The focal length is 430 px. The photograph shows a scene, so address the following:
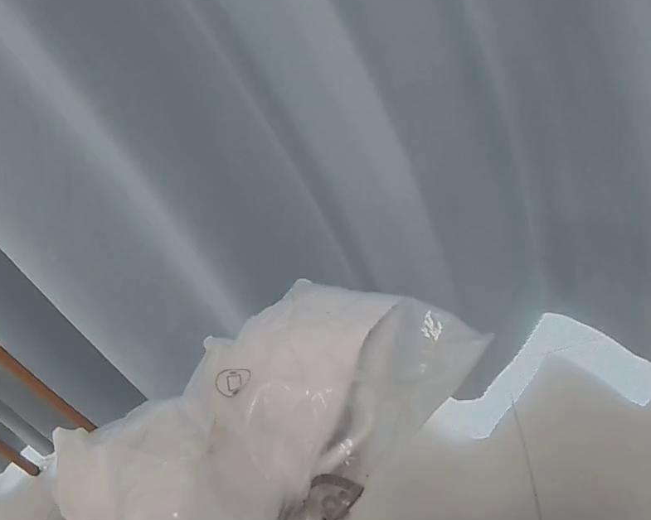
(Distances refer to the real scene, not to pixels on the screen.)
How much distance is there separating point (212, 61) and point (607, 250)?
0.39 m

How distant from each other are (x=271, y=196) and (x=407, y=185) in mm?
134

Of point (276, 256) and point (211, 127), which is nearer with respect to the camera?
point (211, 127)

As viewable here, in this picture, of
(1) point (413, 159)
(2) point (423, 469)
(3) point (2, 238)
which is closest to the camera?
(1) point (413, 159)

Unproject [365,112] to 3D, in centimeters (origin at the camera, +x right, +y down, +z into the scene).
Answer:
(2.9, -10.2, 30.4)

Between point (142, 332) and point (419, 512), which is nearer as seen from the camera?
point (419, 512)

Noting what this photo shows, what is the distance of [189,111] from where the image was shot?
347 mm

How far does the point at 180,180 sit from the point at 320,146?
119mm

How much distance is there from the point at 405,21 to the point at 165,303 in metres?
0.39

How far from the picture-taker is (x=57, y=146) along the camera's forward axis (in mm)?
397

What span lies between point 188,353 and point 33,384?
0.800 ft

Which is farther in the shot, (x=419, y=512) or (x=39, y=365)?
(x=39, y=365)

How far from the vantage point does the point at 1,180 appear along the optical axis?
0.37 meters

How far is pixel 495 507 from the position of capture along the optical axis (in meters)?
0.38

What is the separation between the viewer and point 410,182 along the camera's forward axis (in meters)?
0.33

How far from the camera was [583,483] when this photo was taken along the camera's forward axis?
0.36 meters

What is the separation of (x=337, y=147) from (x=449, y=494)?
13.97 inches

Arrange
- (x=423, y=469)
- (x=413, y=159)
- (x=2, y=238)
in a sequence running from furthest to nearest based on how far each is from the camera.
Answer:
(x=423, y=469) > (x=2, y=238) > (x=413, y=159)

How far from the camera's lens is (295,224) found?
42.7 cm

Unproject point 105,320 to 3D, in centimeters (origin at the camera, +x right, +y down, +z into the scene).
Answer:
(-25.7, 6.5, 45.9)

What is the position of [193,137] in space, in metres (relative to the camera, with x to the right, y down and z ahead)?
(-0.105, -0.105, 0.350)

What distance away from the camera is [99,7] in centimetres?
29.1

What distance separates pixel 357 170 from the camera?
35.1 cm
